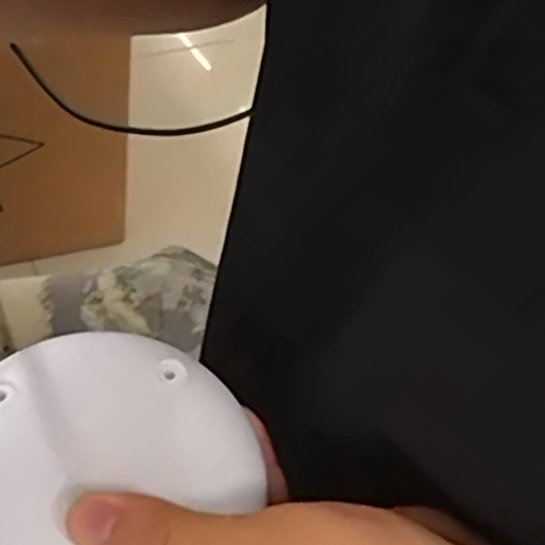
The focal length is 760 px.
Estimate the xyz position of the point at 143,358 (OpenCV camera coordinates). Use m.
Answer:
(-0.046, 0.030, 0.270)

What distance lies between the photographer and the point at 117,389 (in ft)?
0.851

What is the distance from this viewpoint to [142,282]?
523 millimetres

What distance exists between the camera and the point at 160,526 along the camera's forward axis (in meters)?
0.215

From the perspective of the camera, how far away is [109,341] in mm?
273

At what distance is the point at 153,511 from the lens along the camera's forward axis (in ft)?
0.719

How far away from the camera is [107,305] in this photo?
511mm

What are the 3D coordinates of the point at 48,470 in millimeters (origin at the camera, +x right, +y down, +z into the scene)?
(-70, 61, 237)

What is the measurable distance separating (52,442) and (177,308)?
0.884ft

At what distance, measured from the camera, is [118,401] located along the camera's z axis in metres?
0.257

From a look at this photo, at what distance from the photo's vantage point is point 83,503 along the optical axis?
0.741 ft

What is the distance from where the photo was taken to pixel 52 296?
1.680 feet

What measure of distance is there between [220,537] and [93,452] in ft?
0.175

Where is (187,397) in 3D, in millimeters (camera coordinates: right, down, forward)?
(-30, 42, 264)
